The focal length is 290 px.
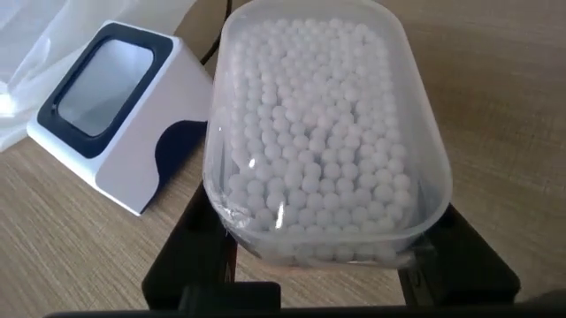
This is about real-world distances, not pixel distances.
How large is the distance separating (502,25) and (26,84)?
36.6 centimetres

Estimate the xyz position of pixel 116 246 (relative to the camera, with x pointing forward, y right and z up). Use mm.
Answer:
(200, -117, -64)

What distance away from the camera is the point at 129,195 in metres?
0.191

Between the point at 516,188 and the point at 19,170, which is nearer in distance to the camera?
the point at 516,188

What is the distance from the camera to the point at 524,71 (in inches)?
7.52

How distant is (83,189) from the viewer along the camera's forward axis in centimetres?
23.9

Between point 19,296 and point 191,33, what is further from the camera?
point 191,33

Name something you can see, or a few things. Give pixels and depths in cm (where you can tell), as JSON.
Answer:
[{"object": "scanner", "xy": [106, 132], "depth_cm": 17.7}, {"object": "tub", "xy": [323, 132]}]

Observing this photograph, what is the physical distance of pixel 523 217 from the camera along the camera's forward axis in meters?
0.147

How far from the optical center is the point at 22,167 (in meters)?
0.271

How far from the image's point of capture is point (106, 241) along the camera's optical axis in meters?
0.205

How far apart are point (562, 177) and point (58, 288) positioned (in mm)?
314

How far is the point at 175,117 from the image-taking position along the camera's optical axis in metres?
0.198

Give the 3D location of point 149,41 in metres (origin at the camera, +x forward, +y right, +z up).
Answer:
(0.197, -0.091, 0.079)

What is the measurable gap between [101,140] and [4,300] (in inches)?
5.48

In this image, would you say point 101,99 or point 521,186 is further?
point 101,99

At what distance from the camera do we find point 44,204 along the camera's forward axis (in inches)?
9.33

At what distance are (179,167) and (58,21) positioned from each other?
5.40 inches
